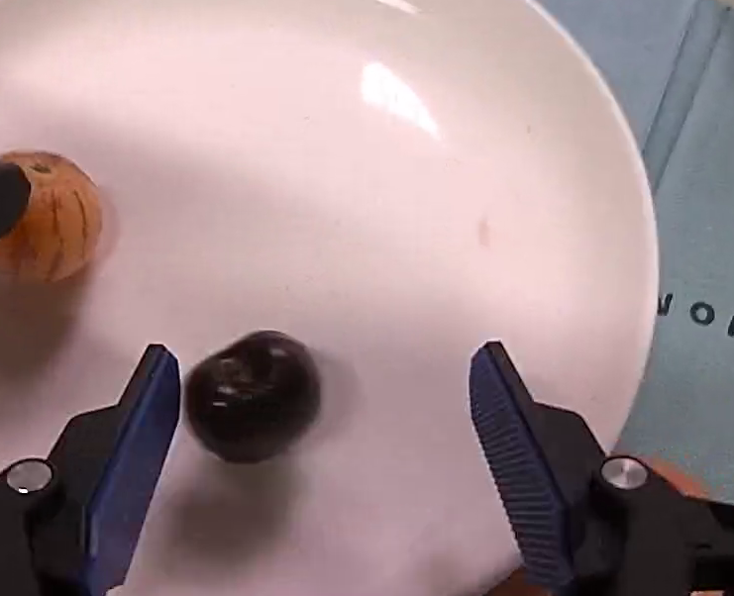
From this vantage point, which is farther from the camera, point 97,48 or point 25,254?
point 97,48

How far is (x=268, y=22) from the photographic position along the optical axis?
208mm

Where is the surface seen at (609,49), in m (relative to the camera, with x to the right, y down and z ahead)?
(0.102, -0.099, 0.221)

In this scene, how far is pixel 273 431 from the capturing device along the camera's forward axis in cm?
14.1

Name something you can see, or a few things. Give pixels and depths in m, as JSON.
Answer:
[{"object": "dark plum-looking fruit", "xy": [253, 395], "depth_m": 0.138}]

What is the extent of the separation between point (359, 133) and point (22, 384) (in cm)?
13.3

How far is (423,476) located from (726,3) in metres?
0.262

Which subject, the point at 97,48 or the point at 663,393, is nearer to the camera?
the point at 663,393

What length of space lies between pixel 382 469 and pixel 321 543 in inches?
0.99

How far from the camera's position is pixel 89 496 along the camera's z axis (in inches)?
2.95

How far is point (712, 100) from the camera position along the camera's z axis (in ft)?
0.703

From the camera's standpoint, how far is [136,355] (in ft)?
0.538

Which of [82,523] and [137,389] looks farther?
[137,389]

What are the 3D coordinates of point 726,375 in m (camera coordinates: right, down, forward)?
(0.117, 0.029, 0.173)

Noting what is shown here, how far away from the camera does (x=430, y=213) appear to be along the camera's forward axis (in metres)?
0.186

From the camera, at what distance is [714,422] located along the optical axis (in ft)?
0.550

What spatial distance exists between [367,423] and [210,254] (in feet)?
0.222

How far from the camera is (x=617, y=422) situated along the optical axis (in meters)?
0.135
